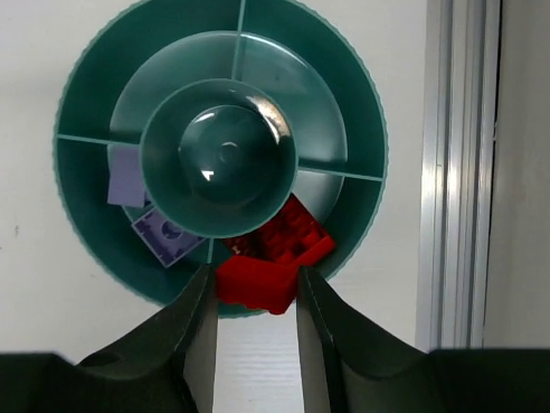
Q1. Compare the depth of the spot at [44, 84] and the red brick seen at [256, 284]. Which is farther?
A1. spot at [44, 84]

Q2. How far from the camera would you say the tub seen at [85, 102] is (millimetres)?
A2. 206

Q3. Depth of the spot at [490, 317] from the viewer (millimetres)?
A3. 333

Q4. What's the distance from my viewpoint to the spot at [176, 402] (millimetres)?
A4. 64

